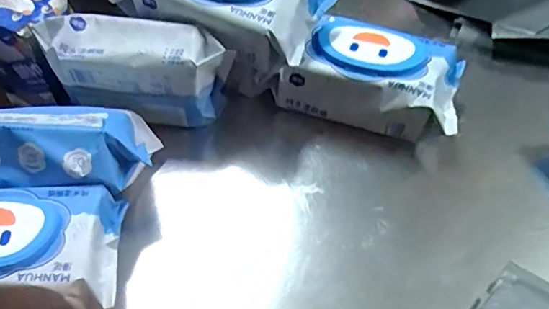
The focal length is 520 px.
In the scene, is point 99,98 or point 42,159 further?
point 99,98

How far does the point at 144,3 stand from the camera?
1.738ft

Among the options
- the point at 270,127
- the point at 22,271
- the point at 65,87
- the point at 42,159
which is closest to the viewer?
the point at 22,271

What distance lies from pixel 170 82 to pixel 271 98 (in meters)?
0.127

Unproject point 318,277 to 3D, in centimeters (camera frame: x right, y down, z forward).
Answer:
(3.8, 10.9, 46.4)

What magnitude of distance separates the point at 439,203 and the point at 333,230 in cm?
10.9

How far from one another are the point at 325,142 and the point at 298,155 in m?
0.034

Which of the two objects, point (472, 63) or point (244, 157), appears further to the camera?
point (472, 63)

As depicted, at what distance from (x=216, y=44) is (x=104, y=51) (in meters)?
0.112

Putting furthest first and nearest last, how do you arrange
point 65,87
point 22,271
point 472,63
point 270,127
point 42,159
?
1. point 472,63
2. point 270,127
3. point 65,87
4. point 42,159
5. point 22,271

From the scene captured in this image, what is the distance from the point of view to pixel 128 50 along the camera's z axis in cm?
51.2

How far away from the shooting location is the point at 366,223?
504mm

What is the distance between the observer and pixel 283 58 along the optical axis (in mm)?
510

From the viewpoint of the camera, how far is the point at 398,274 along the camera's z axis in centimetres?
46.7

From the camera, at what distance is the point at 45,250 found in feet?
1.275

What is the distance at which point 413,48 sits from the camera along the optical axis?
556 millimetres

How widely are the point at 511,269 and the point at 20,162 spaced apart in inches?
17.17

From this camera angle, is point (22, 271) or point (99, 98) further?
point (99, 98)

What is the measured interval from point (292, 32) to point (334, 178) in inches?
5.86

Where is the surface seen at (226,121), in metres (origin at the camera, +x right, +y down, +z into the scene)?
(-0.055, -0.037, 0.595)

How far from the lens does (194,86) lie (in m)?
0.513

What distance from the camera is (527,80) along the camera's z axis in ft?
2.133

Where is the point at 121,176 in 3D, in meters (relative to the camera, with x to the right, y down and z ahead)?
(-0.136, 0.019, 0.449)
